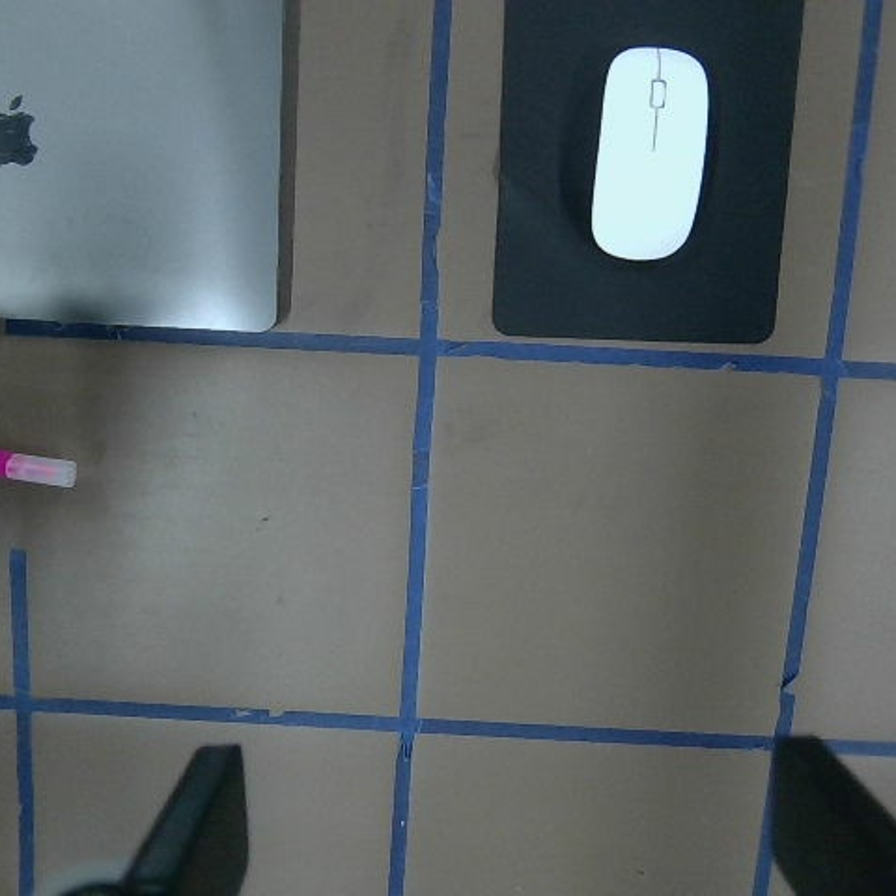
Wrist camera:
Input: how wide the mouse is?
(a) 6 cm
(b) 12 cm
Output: a
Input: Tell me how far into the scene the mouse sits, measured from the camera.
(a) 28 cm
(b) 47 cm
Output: b
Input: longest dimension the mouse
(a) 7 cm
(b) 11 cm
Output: b
